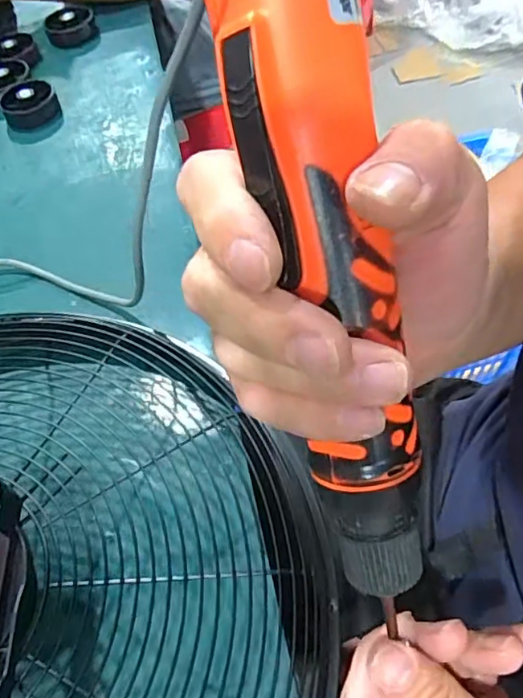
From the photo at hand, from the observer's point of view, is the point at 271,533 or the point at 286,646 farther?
the point at 271,533

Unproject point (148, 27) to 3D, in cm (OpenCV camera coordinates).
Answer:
(-15.5, -43.2, 76.4)

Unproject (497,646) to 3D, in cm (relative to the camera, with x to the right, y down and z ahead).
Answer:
(9.9, 12.6, 23.4)

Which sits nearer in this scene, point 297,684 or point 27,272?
point 297,684

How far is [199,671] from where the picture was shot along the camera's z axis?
33.6 cm

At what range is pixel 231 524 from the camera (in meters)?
0.377

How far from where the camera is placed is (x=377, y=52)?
2145 millimetres

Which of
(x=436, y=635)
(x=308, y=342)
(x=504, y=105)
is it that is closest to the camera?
(x=308, y=342)

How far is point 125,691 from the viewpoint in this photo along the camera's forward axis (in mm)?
335

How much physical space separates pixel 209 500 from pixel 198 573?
4.9 centimetres

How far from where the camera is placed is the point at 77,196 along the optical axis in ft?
1.940

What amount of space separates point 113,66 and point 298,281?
0.662m

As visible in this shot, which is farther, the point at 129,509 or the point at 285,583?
the point at 129,509

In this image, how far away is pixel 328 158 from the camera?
0.158 metres

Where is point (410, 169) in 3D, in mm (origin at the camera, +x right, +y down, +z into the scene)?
(39, -47, 151)

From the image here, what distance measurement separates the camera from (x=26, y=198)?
0.591m

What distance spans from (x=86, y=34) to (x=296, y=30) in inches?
28.82

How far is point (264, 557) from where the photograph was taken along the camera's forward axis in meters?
0.362

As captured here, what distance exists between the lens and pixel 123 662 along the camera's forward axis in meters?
0.344

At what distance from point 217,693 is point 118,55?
28.36 inches

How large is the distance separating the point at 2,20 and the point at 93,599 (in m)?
0.795

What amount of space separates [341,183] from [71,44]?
28.94 inches

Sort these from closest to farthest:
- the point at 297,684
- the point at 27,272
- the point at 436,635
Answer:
1. the point at 436,635
2. the point at 297,684
3. the point at 27,272
